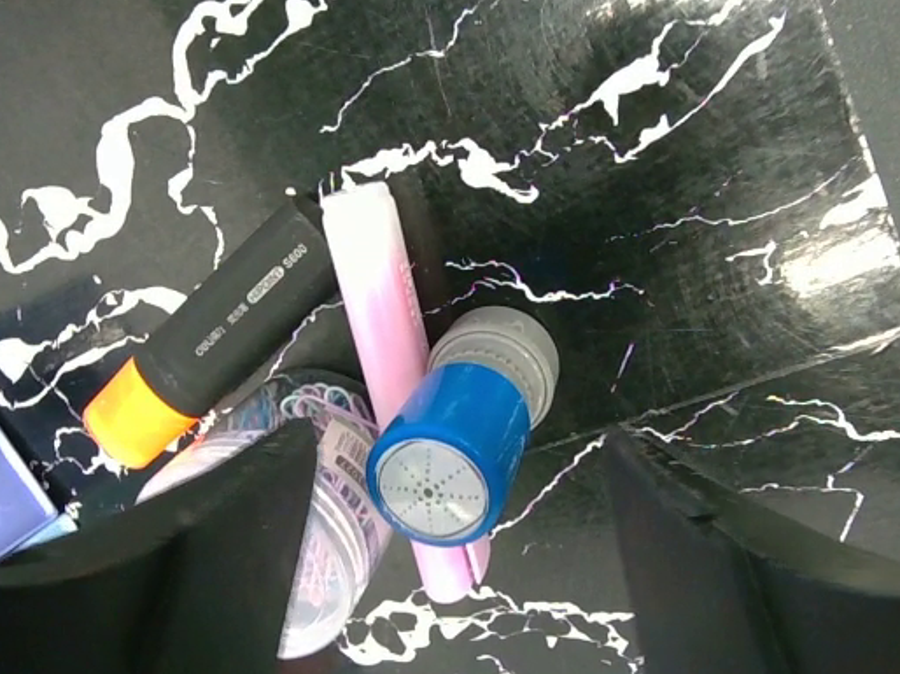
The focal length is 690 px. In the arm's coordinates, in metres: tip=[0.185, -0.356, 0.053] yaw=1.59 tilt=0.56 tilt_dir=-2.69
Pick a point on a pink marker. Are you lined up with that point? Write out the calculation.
Pink marker: at (365, 237)
Going straight down, the gripper lands at: (461, 441)
Error right in the picture ~ -0.028 m
Error up in the picture ~ 0.039 m
Picture right, in the arm's axes = (cos(yaw), sin(yaw)) = (cos(1.59), sin(1.59)) = (-0.019, 1.000)
Picture up, in the arm's axes = (-sin(yaw), cos(yaw)) = (-1.000, -0.019)
Move = error right * picture right + error up * picture up = -0.028 * (-0.019, 1.000) + 0.039 * (-1.000, -0.019) = (-0.038, -0.029) m
Target = tip + move = (0.185, -0.356) + (-0.038, -0.029) = (0.147, -0.385) m
Distance to move = sqrt((-0.038)**2 + (-0.029)**2) = 0.048 m
Lined up (within 0.02 m)? 0.048 >= 0.02, so no
